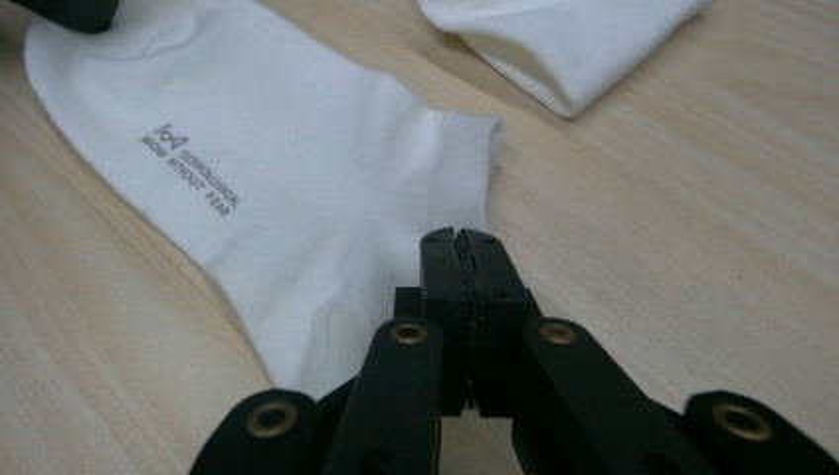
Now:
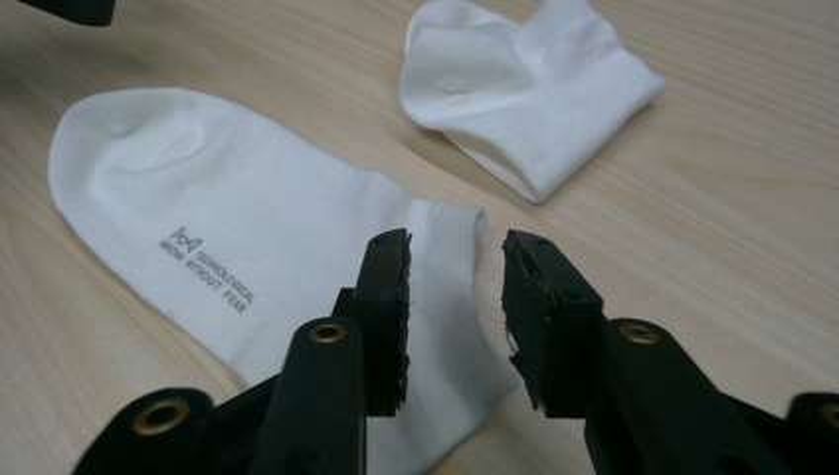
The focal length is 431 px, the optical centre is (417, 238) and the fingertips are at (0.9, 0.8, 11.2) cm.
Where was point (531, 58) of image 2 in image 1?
out of view
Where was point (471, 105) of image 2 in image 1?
[499, 6]
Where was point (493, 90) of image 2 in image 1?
out of view
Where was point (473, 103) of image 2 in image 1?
[501, 5]
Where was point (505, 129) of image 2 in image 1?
[538, 31]
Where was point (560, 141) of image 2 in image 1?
[601, 46]
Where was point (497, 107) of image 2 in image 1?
[529, 8]
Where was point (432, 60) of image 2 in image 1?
out of view
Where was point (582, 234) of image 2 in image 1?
[619, 153]
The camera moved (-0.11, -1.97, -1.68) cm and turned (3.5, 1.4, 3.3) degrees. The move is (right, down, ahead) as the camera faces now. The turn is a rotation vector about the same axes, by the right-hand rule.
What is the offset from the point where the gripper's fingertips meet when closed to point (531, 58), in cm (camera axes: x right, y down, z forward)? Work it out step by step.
Same point in image 1: out of view, so can't triangulate
Depth ≈ 17.0 cm
Right of the camera = (x - centre x) × depth / focal length = (531 - 417) × 17.0 / 431 = 4.5 cm
Down from the camera = (y - centre y) × depth / focal length = (58 - 238) × 17.0 / 431 = -7.1 cm
Offset = (right, down, depth) - fingertips = (4.5, -7.1, 17.0) - (0.9, 0.8, 11.2) = (3.6, -7.9, 5.8) cm
Between the fingers? no
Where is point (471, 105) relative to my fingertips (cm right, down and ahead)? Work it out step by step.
Same point in image 1: (499, 6)
Lens distortion: small
With the camera's turn undone = (499, 6) rotated by (-3.5, -1.4, -3.3) degrees = (474, 36)
Parallax in y = 36 - 105 = -69 px
Pixels from centre = 36 - 238 = -202 px
Depth = (focal length × move down - pixels from centre × move ahead) / parallax = (431 × (-1.97) - (-202) × (-1.68)) / (-69) = (-849.07 - 339.36) / (-69) = -1188.43 / (-69) = 17.2 cm
Right of the camera = (x - centre x) × depth / focal length = (471 - 417) × 17.2 / 431 = 2.2 cm
Down from the camera = (y - centre y) × depth / focal length = (105 - 238) × 17.2 / 431 = -5.3 cm
Offset = (right, down, depth) - fingertips = (2.2, -5.3, 17.2) - (0.9, 0.8, 11.2) = (1.3, -6.1, 6.0) cm
Between the fingers? no
